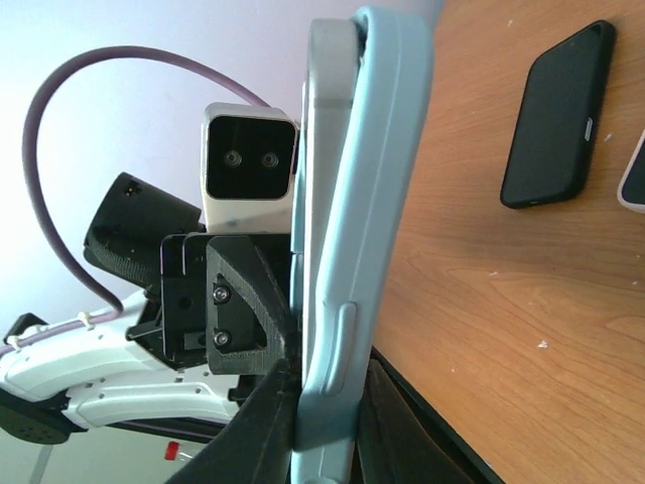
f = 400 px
1. What's the depth of the spot at column 605, row 107 in this frame, in mm?
290 millimetres.
2. How far does the camera sit from the case near column 378, row 203, in mm?
64 millimetres.
3. How much depth separates the spot at column 260, row 307 from the spot at column 524, row 111, in mm?
208 millimetres.
4. Please tell me the depth of the spot at column 253, row 197 as seen from the camera. I need it in mm.
197 millimetres.
5. how far is the case near column 378, row 203 from the spot at column 355, row 230 in real life
I need it in mm.
6 millimetres.
6. When you look at this picture and think about how far things are from the camera, which would you say is nearer, the spot at column 47, row 392 or the spot at column 355, row 230?
The spot at column 355, row 230.
7. How far away from the viewer does the spot at column 266, row 386 sit, in mm?
77 millimetres.
